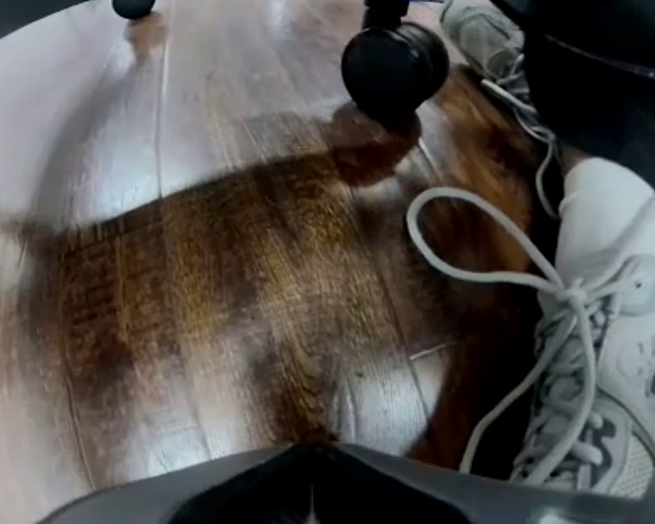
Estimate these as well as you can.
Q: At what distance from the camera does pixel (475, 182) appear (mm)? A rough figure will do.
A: about 169 millimeters
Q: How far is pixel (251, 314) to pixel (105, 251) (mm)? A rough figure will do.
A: about 90 millimeters
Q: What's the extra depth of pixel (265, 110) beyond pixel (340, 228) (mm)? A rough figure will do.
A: about 31 millimeters
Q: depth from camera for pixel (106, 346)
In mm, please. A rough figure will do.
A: about 92 millimeters
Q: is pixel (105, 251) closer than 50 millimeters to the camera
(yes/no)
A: no
